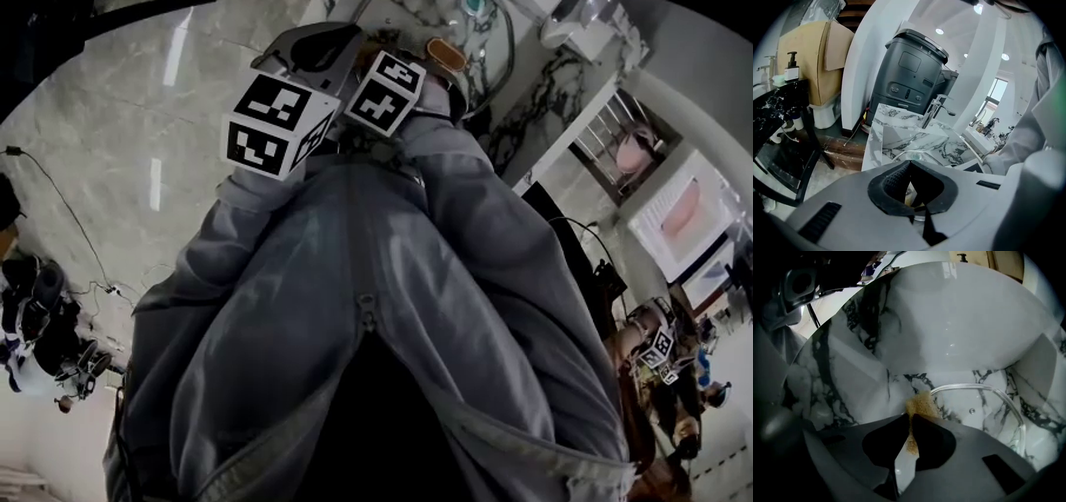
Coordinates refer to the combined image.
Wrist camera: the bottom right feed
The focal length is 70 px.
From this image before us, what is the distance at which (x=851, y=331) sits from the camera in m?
0.07

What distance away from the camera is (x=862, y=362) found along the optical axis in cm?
9.8

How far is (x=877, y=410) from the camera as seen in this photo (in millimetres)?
117

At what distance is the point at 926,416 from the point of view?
95 mm

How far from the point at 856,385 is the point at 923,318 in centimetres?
11.6

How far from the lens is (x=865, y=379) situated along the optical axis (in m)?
0.10

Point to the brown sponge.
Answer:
(920, 404)

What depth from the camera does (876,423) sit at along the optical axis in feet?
0.22

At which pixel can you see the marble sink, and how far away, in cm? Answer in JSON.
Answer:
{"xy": [948, 324], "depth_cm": 6.6}

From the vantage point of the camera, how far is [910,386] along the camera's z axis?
16.0cm

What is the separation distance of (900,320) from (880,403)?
135mm

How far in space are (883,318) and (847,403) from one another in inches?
4.21

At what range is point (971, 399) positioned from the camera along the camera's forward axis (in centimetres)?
11.3

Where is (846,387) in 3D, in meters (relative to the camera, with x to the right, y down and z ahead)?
(-0.078, 0.012, 0.072)

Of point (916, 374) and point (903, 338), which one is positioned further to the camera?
point (916, 374)

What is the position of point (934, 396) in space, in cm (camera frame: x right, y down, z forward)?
(4.7, 3.7, 13.7)

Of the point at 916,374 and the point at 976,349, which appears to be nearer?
the point at 976,349

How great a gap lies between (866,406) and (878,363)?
0.08m

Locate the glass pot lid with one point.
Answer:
[987, 417]

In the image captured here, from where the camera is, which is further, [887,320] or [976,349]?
[976,349]
